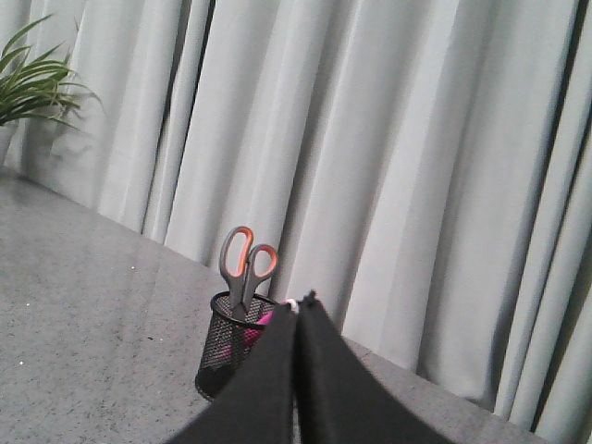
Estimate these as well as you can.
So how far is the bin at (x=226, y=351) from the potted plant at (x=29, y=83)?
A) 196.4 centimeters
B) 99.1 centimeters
B

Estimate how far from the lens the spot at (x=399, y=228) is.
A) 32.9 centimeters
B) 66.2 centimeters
B

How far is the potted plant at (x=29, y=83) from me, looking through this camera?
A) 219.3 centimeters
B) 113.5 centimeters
B

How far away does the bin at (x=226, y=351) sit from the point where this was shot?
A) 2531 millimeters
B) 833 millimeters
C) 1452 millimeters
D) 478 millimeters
D

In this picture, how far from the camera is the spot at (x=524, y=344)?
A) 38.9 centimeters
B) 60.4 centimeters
B

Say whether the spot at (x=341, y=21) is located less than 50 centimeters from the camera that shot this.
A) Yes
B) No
B

